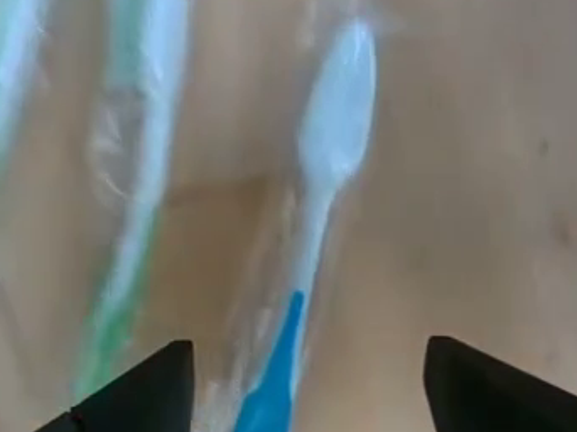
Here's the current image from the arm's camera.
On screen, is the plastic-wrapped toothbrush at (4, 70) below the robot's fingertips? Nope
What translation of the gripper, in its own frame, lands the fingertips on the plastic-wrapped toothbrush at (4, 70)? Left 7.0 centimetres, up 5.5 centimetres, forward 3.6 centimetres
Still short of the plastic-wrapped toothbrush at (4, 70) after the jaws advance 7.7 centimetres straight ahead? Nope
